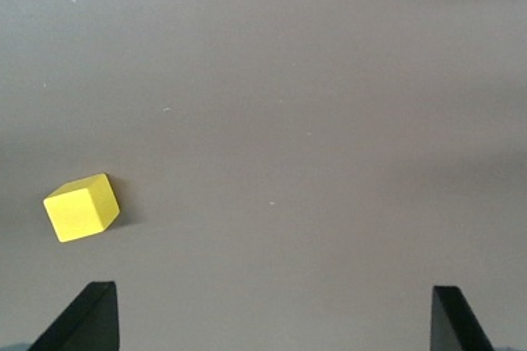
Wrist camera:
<question>Along the direction of approach, how far does the block lie ahead of the tips? Use a full sentence.</question>
<answer>The forward offset of the block from the gripper's fingertips along the gripper's pointing direction is 359 mm.</answer>
<question>Is the block found on the right side of the jaws from the camera's view?</question>
<answer>No</answer>
